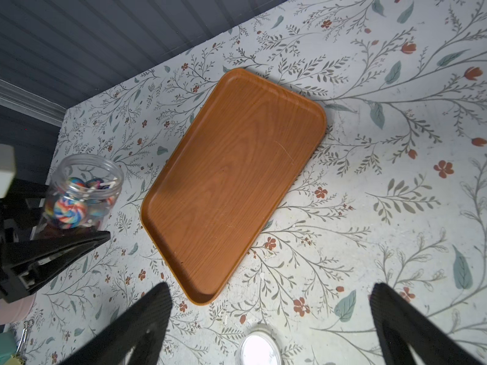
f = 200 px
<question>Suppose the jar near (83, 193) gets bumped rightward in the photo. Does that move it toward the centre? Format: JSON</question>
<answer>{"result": "yes"}</answer>
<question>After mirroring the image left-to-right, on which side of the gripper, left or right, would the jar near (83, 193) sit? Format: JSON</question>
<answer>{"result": "right"}</answer>
